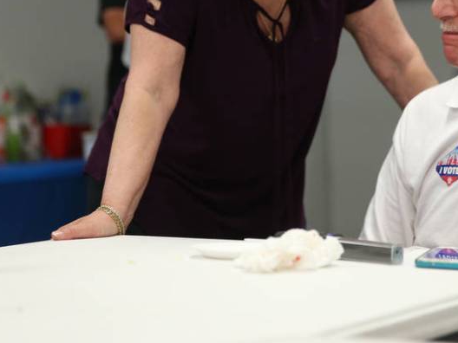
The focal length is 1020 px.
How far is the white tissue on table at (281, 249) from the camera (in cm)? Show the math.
Edge pixels: (234, 260), (342, 252)
Real size ≈ 13.6 cm
Size in the image = √((342 − 234)² + (260 − 252)²) = 108 px
Distance = focal length × real size ÷ size in the image = 1020 × 13.6 ÷ 108 = 128.4 cm
